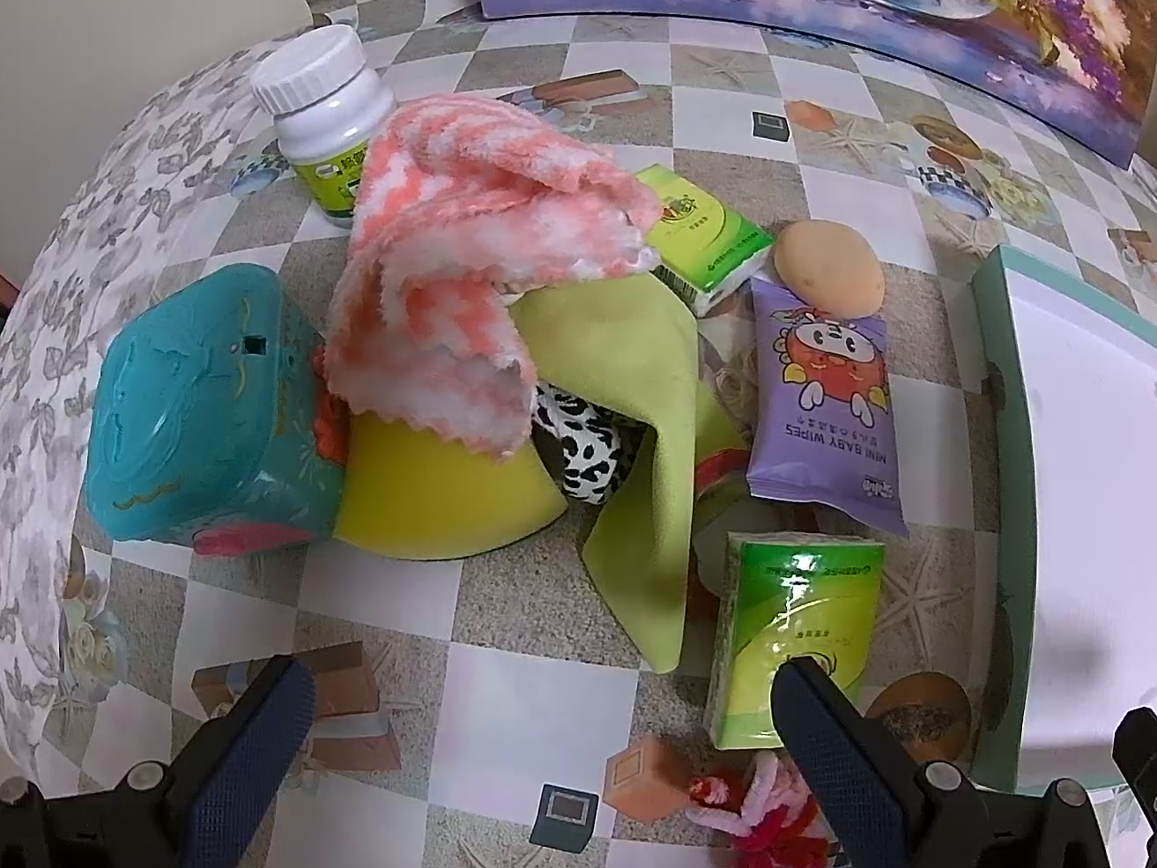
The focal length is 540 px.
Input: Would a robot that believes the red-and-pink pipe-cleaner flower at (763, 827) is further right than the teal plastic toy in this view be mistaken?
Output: No.
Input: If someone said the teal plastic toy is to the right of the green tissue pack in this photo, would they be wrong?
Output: Yes.
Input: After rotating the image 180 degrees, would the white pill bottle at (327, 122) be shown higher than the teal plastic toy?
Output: No.
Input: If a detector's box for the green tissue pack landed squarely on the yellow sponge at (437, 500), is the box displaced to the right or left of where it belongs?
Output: Left.
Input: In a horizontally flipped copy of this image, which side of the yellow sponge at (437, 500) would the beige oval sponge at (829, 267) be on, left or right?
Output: Left.
